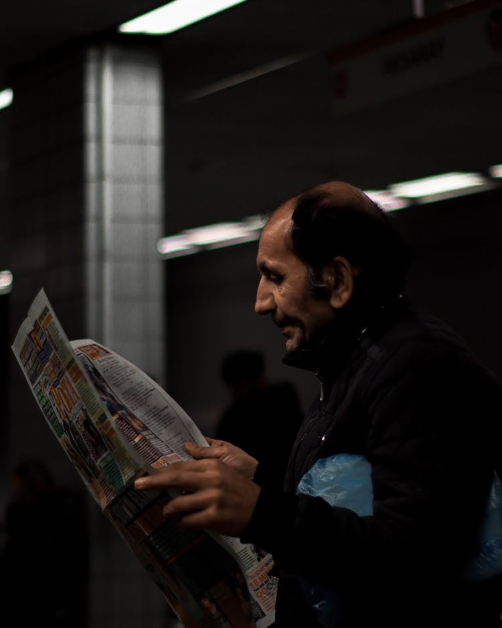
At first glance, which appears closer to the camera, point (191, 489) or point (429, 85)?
point (191, 489)

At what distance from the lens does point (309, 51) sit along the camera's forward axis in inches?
254

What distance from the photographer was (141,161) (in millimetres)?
5973

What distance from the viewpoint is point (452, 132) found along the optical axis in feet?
27.1

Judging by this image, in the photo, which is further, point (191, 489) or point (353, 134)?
point (353, 134)

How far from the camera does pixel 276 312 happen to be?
59.0 inches

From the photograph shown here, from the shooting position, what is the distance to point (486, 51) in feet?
13.3

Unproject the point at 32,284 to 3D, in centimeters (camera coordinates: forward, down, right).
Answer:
(630, -18, -131)

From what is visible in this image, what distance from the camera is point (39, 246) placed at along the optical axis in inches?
245

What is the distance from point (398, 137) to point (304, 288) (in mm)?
7221

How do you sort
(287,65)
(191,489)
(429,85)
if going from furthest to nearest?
(287,65) > (429,85) > (191,489)

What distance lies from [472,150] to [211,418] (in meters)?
6.44

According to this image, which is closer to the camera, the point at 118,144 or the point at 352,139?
the point at 118,144

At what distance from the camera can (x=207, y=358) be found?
1472 centimetres

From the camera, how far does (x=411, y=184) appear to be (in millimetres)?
10367

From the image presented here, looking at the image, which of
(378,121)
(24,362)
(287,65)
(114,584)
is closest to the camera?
(24,362)

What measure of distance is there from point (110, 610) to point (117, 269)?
6.08 ft

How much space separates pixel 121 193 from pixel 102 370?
14.5 ft

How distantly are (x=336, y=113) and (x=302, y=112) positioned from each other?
10.1 ft

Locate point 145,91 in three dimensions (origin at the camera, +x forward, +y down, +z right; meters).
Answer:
(5.98, -1.26, -0.60)

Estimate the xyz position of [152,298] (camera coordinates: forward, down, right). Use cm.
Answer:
(591, -8, -55)

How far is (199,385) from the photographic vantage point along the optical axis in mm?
14781

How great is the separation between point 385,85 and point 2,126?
4.11m
